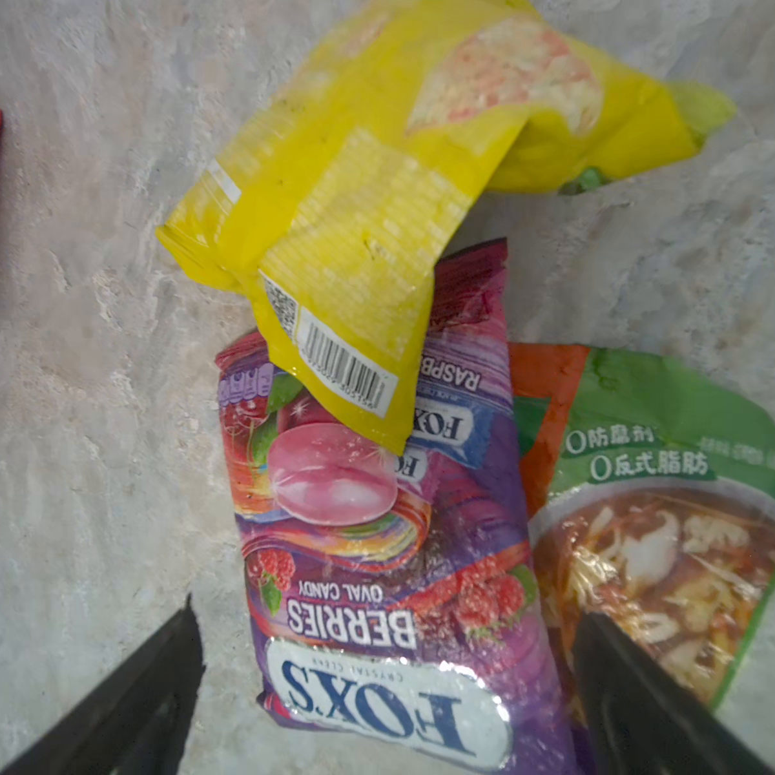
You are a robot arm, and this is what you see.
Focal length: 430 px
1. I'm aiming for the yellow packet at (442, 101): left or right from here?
right
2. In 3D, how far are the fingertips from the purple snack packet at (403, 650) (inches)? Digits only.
2
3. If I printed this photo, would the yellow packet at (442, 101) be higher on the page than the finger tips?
yes
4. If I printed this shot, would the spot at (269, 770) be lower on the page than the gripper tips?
yes
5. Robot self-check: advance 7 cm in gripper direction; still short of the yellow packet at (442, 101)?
no
